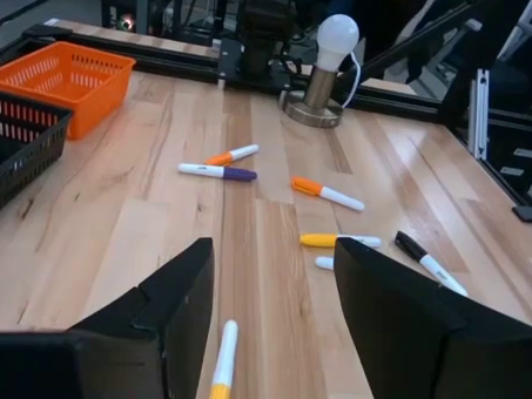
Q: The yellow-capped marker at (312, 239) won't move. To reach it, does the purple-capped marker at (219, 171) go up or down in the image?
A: down
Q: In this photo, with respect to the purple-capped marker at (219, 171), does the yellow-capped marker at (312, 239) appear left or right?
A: right
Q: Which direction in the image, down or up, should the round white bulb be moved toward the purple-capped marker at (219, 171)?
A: down
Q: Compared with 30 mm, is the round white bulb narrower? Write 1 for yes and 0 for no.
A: 0
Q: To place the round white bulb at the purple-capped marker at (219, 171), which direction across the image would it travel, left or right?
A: left
